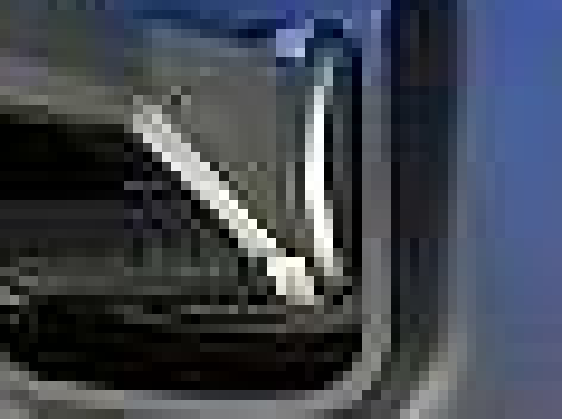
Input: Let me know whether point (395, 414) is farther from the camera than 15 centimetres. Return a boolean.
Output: True
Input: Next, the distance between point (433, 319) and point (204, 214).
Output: About 13.1 centimetres.
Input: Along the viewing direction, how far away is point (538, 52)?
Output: About 36.9 centimetres.
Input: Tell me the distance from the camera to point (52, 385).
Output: About 41.5 centimetres.
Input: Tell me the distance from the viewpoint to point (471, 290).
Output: About 36.5 centimetres.
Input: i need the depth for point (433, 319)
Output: About 36.7 centimetres.
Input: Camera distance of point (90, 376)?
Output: About 42.2 centimetres.
